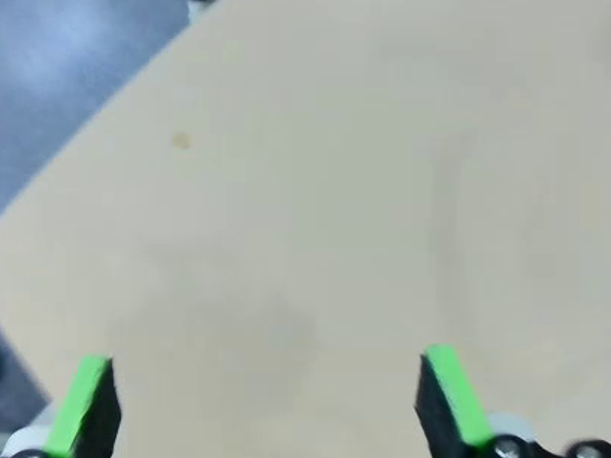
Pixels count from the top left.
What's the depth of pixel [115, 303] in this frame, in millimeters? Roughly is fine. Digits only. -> 460
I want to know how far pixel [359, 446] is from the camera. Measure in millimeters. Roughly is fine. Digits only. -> 396
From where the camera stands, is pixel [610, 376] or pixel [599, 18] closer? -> pixel [610, 376]
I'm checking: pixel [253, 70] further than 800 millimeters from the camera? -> no
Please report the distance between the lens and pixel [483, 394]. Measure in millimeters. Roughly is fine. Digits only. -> 395
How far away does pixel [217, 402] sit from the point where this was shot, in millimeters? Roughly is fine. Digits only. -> 421
